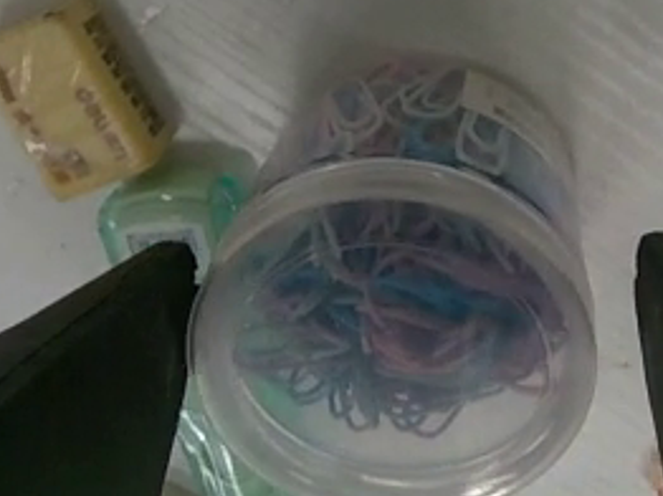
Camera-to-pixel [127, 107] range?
18.2cm.
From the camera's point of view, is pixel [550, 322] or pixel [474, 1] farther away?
Pixel [474, 1].
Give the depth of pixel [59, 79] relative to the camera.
17.8cm.
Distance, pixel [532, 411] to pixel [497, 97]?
5.3cm.
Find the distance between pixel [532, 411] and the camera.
15.1cm.
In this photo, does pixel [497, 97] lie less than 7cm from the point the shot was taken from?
Nope.
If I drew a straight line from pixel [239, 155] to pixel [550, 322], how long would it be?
7.7cm.
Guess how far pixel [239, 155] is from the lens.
19.4cm.
